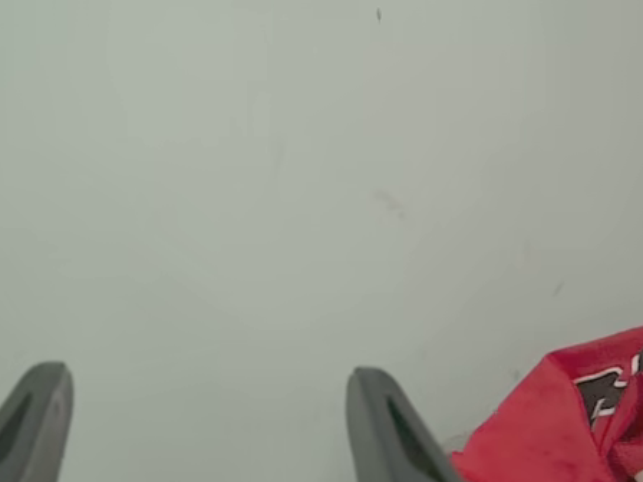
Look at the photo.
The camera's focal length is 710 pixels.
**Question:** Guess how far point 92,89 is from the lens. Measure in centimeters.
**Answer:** 62.5 centimeters

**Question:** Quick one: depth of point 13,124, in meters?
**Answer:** 0.627 meters

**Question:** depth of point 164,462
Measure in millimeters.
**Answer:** 731 millimeters

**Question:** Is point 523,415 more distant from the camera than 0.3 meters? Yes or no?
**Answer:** yes

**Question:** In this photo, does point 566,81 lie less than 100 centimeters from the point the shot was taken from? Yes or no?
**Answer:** yes

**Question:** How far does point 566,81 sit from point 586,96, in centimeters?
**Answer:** 2.3 centimeters

